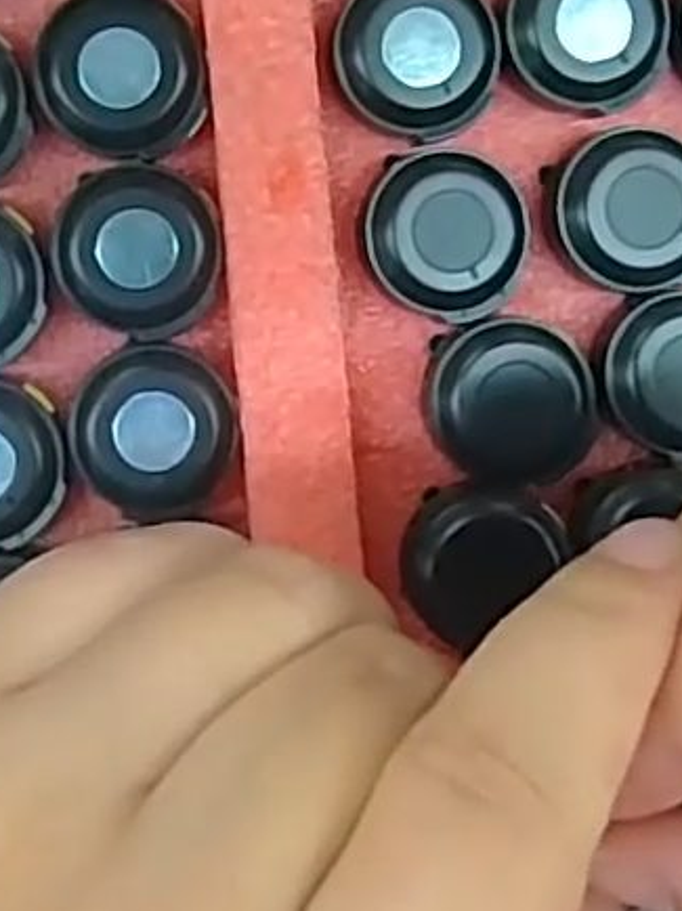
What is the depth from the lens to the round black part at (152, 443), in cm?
21.1
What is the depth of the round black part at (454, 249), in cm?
21.7
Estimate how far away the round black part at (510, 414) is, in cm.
21.9
